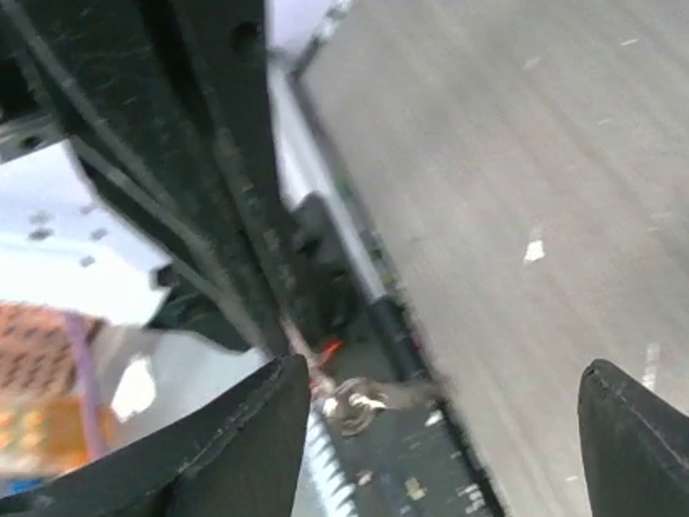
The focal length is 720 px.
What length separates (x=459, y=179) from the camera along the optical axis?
0.475 metres

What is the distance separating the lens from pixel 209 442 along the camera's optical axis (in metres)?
0.097

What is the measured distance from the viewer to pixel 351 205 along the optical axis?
56.9 centimetres

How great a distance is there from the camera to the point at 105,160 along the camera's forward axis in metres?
0.187

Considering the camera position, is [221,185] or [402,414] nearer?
[221,185]

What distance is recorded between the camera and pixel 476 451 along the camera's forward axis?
1.379ft

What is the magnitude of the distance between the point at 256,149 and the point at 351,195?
40.5cm

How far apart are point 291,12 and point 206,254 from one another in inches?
23.20

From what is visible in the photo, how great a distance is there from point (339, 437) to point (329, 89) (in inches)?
11.64

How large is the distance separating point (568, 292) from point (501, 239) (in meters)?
0.063

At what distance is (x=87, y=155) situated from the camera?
195mm

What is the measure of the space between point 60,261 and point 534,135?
0.281 m

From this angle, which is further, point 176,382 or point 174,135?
point 176,382

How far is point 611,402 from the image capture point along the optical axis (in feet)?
0.356

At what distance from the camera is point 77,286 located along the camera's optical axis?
17.19 inches

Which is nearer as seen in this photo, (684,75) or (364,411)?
(684,75)

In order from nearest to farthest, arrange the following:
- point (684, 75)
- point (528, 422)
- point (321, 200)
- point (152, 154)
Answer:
point (152, 154), point (684, 75), point (528, 422), point (321, 200)

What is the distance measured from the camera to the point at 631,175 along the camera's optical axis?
1.201 ft

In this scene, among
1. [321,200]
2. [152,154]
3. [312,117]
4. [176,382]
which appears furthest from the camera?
[176,382]

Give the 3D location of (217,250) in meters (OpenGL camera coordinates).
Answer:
(-0.029, 0.002, -0.175)

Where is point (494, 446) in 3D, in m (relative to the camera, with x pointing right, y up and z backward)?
(0.087, -0.109, -0.407)

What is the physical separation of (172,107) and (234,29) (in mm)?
21

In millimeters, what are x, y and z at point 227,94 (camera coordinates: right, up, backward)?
(-25, 36, -164)
